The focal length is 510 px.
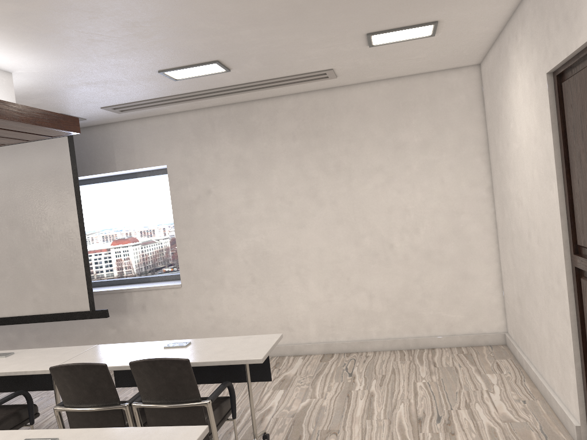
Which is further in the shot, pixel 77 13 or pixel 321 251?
pixel 321 251

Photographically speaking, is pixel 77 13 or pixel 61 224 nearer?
pixel 77 13

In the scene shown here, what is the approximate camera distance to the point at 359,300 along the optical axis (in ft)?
18.5

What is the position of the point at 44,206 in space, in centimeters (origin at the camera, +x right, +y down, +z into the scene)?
(-275, -15, 563)

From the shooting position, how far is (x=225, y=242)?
5.90 metres

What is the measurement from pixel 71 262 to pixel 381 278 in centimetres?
341

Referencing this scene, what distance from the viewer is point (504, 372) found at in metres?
4.55

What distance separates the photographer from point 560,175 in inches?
124

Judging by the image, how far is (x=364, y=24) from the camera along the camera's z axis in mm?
3612

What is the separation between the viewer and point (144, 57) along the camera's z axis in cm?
379

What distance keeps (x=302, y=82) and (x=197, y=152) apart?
1564 mm

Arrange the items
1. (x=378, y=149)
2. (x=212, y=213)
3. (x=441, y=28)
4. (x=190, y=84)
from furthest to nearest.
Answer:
(x=212, y=213) → (x=378, y=149) → (x=190, y=84) → (x=441, y=28)

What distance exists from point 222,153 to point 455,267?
9.42 ft

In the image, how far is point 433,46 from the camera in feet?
14.4

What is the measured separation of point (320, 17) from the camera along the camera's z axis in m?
3.38

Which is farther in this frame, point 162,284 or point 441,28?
point 162,284

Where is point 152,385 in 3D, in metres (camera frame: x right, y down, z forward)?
(-0.82, 0.96, 2.95)

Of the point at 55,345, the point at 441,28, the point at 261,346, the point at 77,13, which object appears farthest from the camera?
the point at 55,345

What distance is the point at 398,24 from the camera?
3713 millimetres

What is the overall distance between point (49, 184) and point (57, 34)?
2.84 meters

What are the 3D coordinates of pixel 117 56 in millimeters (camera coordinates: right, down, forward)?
(-1277, -1191, 3694)

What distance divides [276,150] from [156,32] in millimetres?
2549

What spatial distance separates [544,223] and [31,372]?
3695 mm
